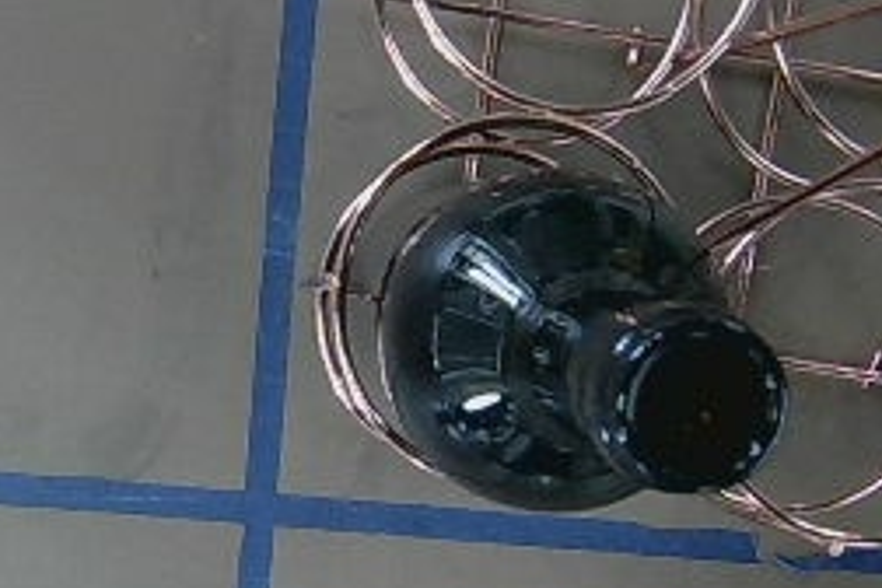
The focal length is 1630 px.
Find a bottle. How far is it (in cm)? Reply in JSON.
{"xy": [666, 400], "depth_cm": 23.3}
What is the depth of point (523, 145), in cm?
43.7
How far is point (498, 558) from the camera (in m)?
0.491
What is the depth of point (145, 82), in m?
0.474
